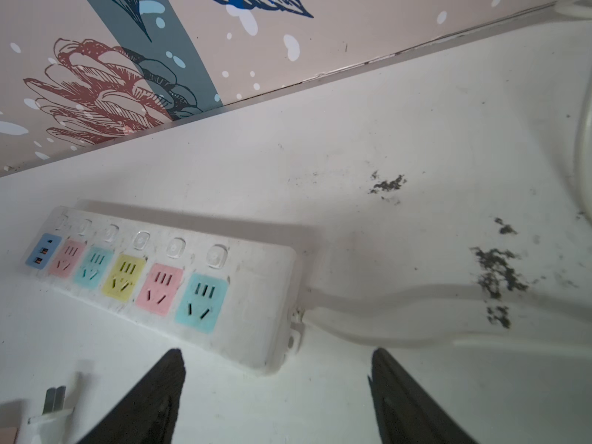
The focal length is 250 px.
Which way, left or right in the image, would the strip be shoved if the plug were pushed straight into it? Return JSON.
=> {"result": "right"}
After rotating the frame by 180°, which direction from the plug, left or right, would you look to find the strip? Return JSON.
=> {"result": "left"}
